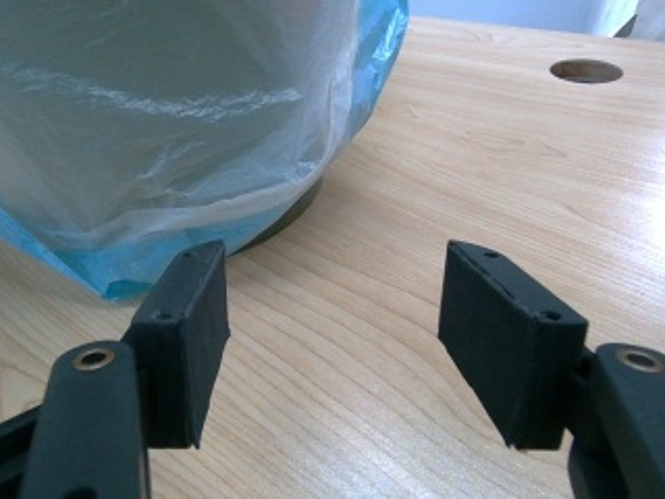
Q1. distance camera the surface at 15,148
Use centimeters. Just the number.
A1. 15.0

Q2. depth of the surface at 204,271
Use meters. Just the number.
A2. 0.087

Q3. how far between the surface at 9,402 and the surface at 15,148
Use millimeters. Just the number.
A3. 99

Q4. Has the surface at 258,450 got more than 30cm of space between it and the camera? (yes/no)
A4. no

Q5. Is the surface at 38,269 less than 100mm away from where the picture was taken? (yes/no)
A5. no

